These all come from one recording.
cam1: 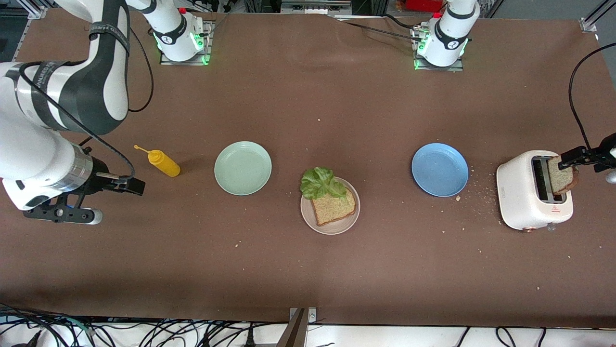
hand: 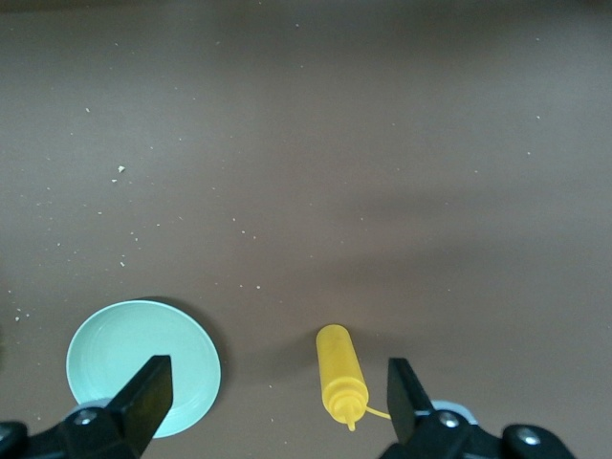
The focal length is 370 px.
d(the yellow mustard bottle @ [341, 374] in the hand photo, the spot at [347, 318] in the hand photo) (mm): 125
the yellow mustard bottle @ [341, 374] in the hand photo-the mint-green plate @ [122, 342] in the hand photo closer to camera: yellow mustard bottle
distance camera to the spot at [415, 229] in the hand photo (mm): 489
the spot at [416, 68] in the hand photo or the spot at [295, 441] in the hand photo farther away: spot at [295, 441] in the hand photo
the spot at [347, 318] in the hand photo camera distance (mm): 508
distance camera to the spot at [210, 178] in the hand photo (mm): 468
